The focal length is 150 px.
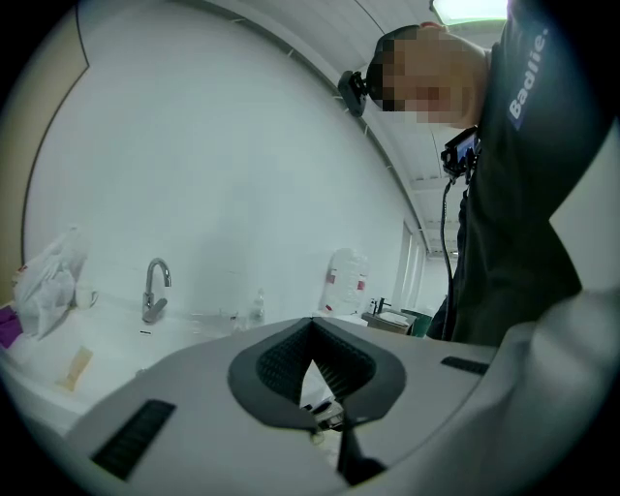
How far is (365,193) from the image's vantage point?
1461 millimetres

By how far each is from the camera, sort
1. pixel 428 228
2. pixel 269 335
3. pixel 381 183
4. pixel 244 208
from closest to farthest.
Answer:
pixel 269 335 → pixel 244 208 → pixel 381 183 → pixel 428 228

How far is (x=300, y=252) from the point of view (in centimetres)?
91.6

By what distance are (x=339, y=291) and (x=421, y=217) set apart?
11.847ft

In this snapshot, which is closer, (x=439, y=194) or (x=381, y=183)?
(x=381, y=183)

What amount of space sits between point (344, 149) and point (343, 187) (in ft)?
1.306

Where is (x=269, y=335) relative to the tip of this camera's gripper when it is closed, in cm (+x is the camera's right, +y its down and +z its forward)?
(-3.2, -0.2, -3.2)

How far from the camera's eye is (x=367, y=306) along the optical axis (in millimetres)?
1609

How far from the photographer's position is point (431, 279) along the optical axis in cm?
376.1

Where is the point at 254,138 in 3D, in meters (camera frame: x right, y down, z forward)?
(-0.302, -0.605, 0.653)

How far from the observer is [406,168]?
6.726ft

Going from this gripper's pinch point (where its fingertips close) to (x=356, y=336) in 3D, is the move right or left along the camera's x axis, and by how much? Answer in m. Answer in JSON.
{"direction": "right", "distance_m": 0.018}

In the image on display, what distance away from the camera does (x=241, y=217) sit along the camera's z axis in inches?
25.94

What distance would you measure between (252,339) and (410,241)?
3912 millimetres

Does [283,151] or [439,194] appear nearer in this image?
[283,151]

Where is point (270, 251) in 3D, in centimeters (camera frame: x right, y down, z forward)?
(-21.2, 1.2, 77.5)

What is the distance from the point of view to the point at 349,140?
1244 millimetres

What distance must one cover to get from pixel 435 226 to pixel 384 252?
2906 mm

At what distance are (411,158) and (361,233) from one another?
172.0 cm

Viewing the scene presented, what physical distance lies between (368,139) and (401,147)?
62.7 centimetres

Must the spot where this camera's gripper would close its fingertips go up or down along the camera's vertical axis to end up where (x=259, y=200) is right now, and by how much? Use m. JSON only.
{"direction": "up", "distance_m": 0.308}

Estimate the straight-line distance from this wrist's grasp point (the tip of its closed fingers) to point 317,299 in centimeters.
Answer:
97.3

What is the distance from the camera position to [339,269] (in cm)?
102.0

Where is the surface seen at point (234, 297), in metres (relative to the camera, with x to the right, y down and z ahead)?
(-0.366, 0.238, 0.648)

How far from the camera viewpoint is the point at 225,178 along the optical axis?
588mm

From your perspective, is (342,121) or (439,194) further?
(439,194)

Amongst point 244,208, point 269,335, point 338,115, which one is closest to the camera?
point 269,335
